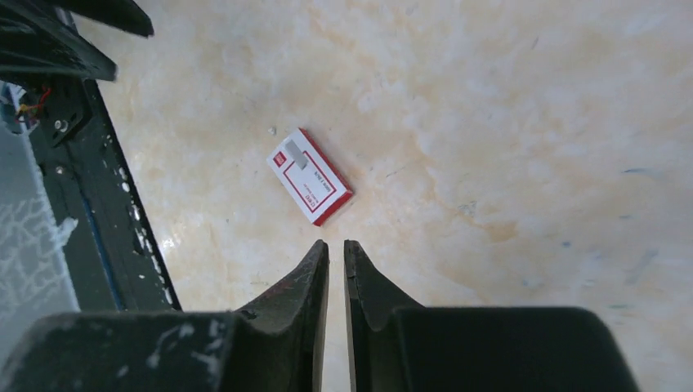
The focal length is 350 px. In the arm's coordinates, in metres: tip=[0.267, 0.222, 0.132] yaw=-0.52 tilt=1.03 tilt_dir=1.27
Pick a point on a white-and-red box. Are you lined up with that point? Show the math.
White-and-red box: at (316, 185)
Where the gripper would land if it went straight down: (393, 244)
Offset right in the image ≈ -0.056 m
Offset up in the image ≈ 0.044 m
Image right, in the arm's axes = (cos(yaw), sin(yaw)) = (cos(-0.52), sin(-0.52)) = (0.868, -0.497)
Image up, in the arm's axes = (-sin(yaw), cos(yaw)) = (0.497, 0.868)
Move = offset right × image right + offset up × image up = -0.056 × (0.868, -0.497) + 0.044 × (0.497, 0.868) = (-0.027, 0.066) m
Goal = tip + move = (0.267, 0.222) + (-0.027, 0.066) = (0.240, 0.288) m
Length of the move = √((-0.027)² + 0.066²) = 0.071 m
Lined up (within 0.02 m)? 0.071 ≥ 0.02, so no
